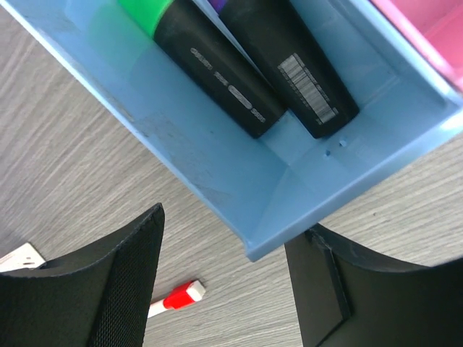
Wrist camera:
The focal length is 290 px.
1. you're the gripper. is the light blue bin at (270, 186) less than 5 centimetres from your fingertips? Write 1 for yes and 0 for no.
1
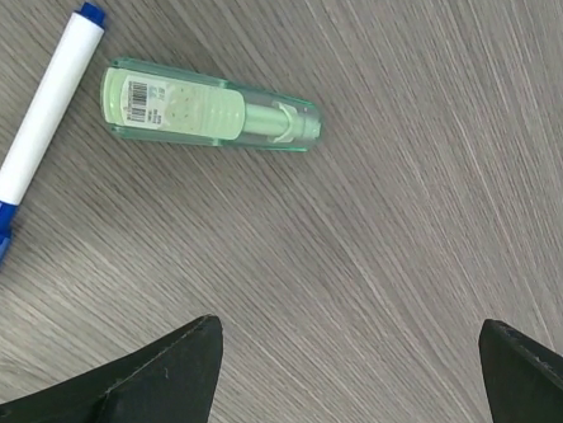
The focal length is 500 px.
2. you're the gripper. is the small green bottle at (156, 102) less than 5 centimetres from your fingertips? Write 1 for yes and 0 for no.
0
